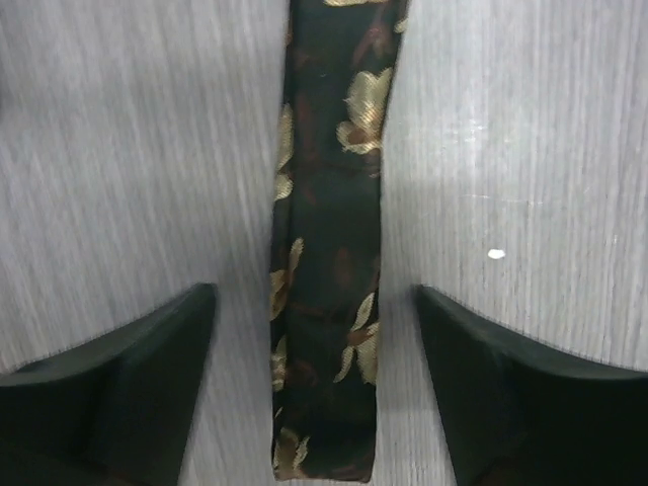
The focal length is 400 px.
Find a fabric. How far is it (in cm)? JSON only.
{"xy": [342, 43], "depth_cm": 12.0}
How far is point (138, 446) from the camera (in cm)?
8.5
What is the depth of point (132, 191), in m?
0.149
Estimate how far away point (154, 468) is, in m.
0.093
